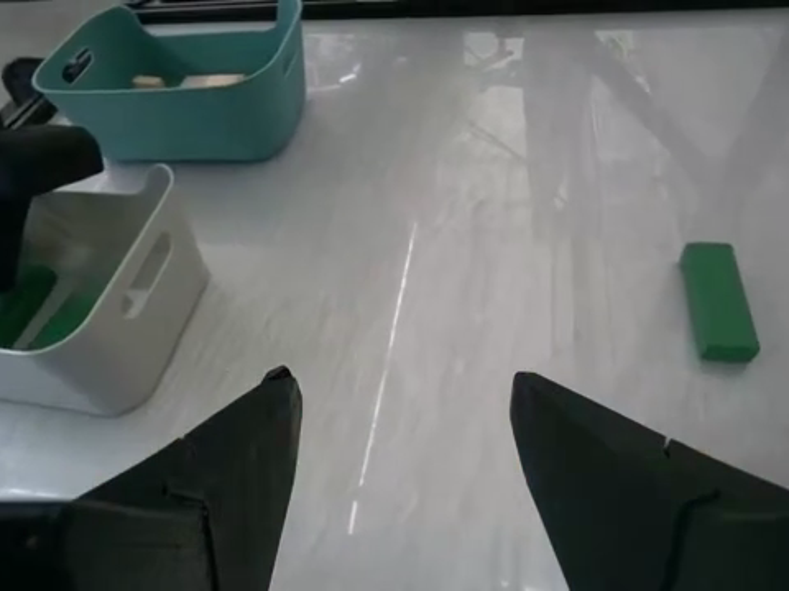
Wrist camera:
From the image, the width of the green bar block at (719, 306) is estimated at 3.2cm.
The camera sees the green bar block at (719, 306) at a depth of 30.5cm.
